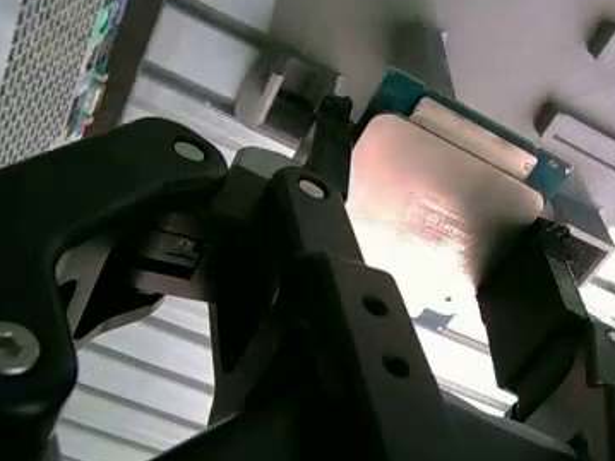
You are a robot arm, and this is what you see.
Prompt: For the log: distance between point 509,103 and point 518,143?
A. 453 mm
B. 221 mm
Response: B. 221 mm

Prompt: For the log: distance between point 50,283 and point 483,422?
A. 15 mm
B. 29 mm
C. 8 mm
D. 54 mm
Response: D. 54 mm

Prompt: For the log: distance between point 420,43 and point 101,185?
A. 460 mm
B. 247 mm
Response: B. 247 mm

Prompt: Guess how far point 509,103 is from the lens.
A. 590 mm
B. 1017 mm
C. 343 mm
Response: C. 343 mm

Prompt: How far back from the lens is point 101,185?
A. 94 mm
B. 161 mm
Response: A. 94 mm

